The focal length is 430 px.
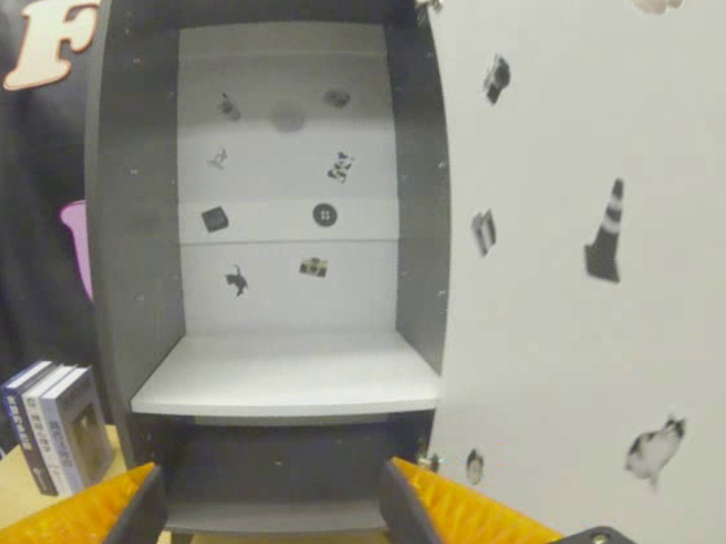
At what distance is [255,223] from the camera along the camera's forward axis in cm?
63.6

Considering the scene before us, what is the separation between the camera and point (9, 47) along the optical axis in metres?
0.572

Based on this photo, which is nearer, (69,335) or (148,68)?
(148,68)

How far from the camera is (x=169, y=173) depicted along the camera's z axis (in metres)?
0.551

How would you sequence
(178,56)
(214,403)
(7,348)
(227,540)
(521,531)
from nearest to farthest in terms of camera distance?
(521,531)
(214,403)
(227,540)
(178,56)
(7,348)

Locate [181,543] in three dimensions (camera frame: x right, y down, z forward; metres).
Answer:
(-0.231, 0.429, 0.432)

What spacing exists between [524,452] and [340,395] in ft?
0.699

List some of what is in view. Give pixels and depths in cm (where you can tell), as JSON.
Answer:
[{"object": "white cabinet door", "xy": [659, 210]}, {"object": "tall dark grey wooden cabinet", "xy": [134, 210], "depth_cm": 41.3}, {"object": "pale flat shelf", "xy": [290, 375], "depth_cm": 47.2}]

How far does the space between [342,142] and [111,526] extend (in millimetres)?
652

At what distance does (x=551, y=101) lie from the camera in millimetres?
233

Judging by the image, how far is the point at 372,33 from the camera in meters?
0.638

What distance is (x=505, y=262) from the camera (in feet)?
1.018

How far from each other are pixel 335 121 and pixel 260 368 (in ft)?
1.464

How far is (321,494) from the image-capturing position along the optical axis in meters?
0.475

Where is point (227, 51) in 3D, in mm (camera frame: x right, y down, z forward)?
(-201, -431, 598)

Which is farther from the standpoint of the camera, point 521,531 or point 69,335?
point 69,335

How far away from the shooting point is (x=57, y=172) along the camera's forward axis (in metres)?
0.657

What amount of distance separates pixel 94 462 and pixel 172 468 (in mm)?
214
